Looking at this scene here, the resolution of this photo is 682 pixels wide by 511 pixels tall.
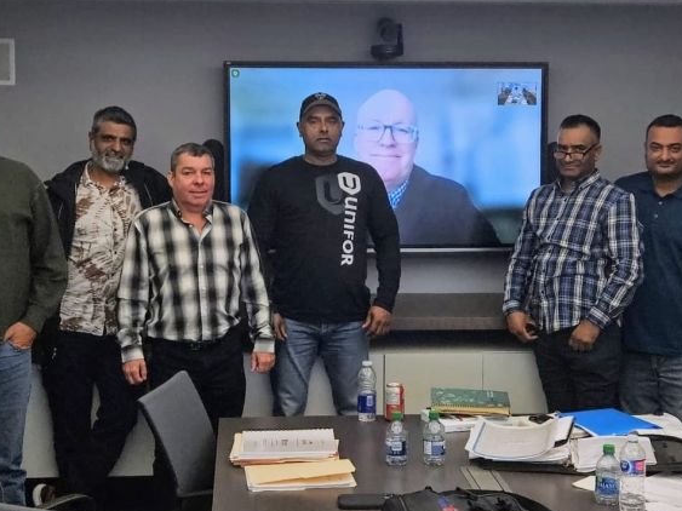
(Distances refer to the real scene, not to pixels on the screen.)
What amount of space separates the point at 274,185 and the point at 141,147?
42.4 inches

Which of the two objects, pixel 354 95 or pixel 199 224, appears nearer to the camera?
pixel 199 224

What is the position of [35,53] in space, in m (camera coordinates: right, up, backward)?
(-1.50, 0.99, -4.71)

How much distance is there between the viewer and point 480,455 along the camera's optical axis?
8.71 ft

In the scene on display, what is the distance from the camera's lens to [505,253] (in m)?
4.89

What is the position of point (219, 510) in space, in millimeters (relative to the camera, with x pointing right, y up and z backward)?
(-287, -604, -2290)

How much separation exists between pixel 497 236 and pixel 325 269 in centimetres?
127

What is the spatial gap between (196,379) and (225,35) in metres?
1.95

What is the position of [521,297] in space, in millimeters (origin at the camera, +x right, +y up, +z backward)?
(757, -175, -4017)

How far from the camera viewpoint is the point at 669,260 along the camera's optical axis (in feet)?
12.3

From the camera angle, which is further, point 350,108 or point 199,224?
point 350,108

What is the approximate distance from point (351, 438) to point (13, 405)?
134cm

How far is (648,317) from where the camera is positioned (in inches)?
149

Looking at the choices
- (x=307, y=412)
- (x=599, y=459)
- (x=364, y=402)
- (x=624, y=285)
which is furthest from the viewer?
(x=307, y=412)

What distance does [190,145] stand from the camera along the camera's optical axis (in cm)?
356

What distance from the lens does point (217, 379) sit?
3.65m

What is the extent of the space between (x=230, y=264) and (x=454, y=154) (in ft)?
5.37

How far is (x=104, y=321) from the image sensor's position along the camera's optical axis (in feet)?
12.9

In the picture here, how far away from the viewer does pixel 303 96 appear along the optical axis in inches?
186

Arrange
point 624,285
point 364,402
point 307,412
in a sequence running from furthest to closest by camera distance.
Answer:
point 307,412
point 624,285
point 364,402

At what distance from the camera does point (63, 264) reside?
351 cm

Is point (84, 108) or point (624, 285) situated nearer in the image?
point (624, 285)

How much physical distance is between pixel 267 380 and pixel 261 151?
1.14 metres
